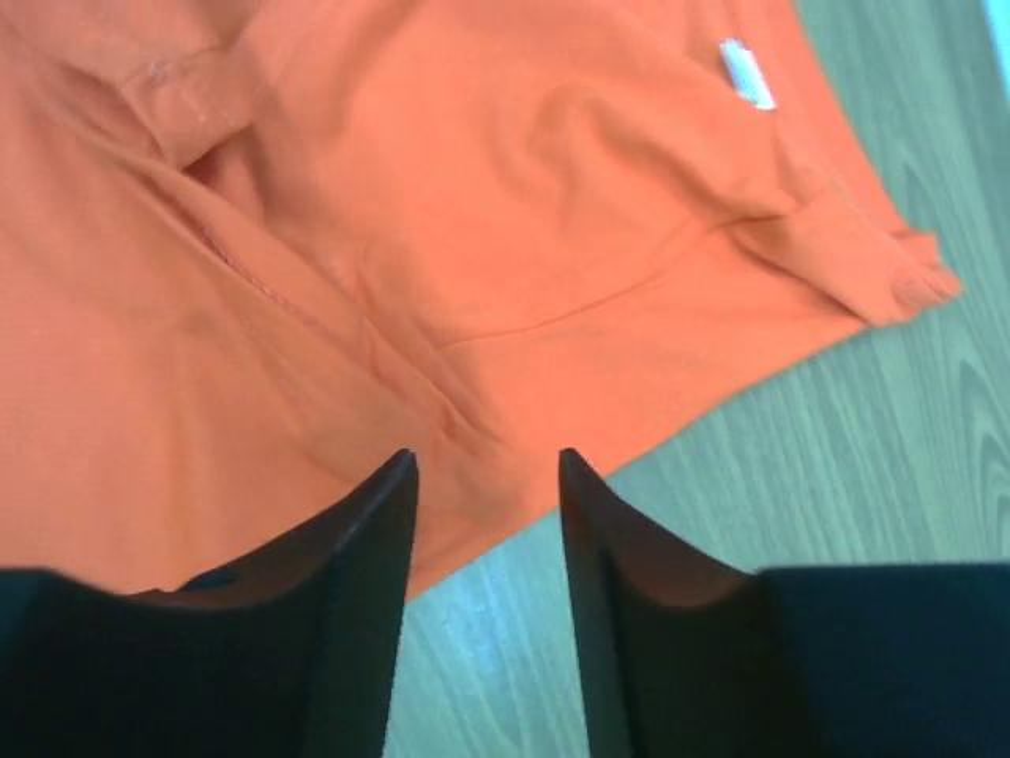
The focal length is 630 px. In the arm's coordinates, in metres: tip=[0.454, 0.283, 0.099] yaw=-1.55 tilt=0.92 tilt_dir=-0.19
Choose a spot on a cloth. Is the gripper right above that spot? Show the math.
Cloth: at (317, 236)
Spot straight below the gripper: (444, 445)
Error right in the image: about -0.041 m
Error up in the image: about 0.069 m
Image right, in the arm's axes = (cos(yaw), sin(yaw)) = (cos(-1.55), sin(-1.55)) = (0.021, -1.000)
Image up, in the arm's axes = (-sin(yaw), cos(yaw)) = (1.000, 0.021)
Move = error right * image right + error up * image up = -0.041 * (0.021, -1.000) + 0.069 * (1.000, 0.021) = (0.068, 0.042) m
Goal = tip + move = (0.454, 0.283) + (0.068, 0.042) = (0.522, 0.325) m
Length of the move = sqrt(0.068^2 + 0.042^2) = 0.080 m
Lined up (within 0.02 m)? 0.080 >= 0.02, so no
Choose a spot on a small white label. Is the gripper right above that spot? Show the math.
Small white label: at (742, 63)
Spot straight below the gripper: (444, 445)
Error right in the image: about 0.114 m
Error up in the image: about 0.142 m
Image right, in the arm's axes = (cos(yaw), sin(yaw)) = (cos(-1.55), sin(-1.55)) = (0.021, -1.000)
Image up, in the arm's axes = (-sin(yaw), cos(yaw)) = (1.000, 0.021)
Move = error right * image right + error up * image up = 0.114 * (0.021, -1.000) + 0.142 * (1.000, 0.021) = (0.144, -0.111) m
Goal = tip + move = (0.454, 0.283) + (0.144, -0.111) = (0.598, 0.172) m
Length of the move = sqrt(0.144^2 + (-0.111)^2) = 0.182 m
Lined up (within 0.02 m)? 0.182 >= 0.02, so no
